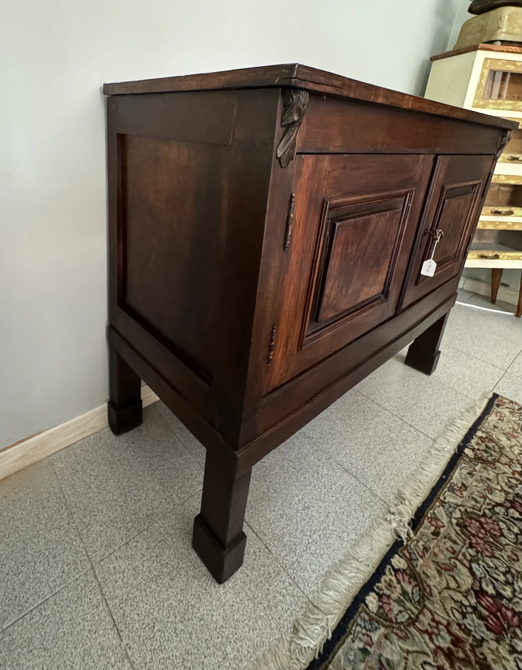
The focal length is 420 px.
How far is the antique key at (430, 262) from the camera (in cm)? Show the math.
Edge pixels: (440, 229), (425, 276)
Real size ≈ 12.2 cm
Apparent size = sqrt((440 - 425)^2 + (276 - 229)^2) = 49 px
Depth = focal length * real size / apparent size = 420 * 12.2 / 49 = 104.6 cm
